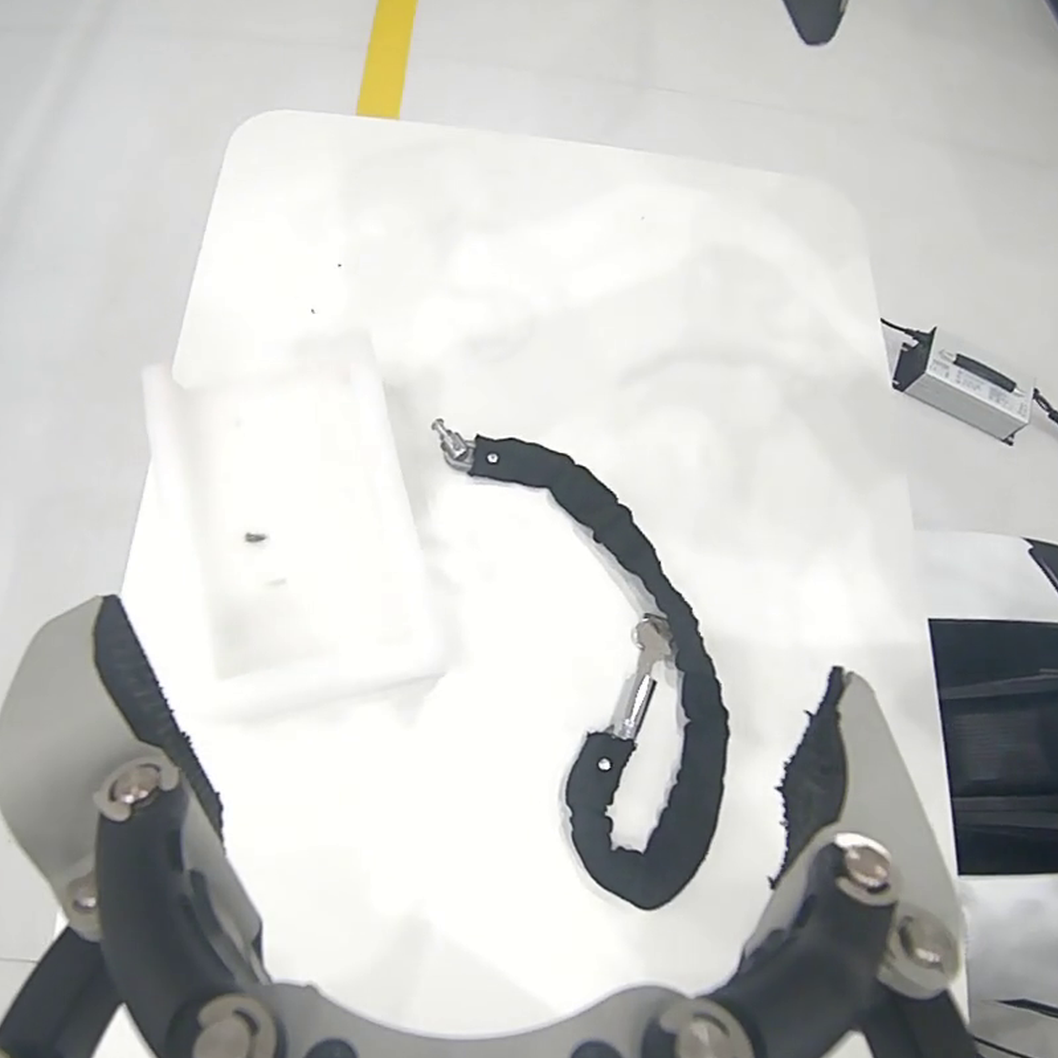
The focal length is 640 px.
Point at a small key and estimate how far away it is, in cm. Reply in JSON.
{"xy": [652, 636], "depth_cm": 45.7}
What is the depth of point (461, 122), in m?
1.454
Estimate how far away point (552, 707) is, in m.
0.440
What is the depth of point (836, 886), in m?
0.078
